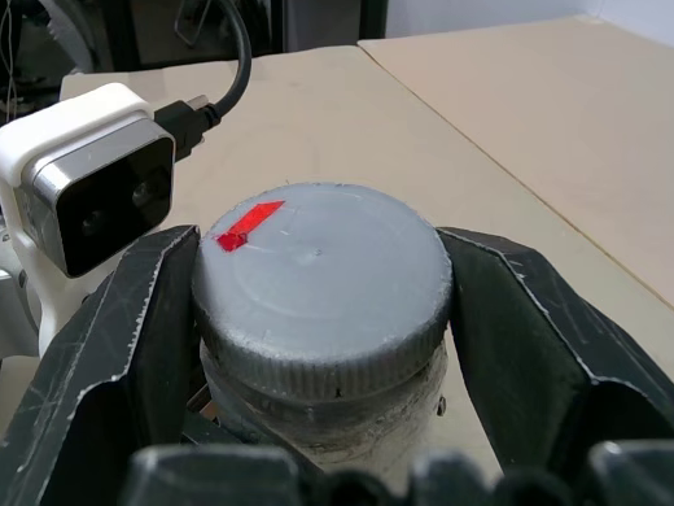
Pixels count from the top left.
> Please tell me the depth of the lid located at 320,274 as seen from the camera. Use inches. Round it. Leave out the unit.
4
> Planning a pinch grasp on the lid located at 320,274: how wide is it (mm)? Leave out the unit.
44
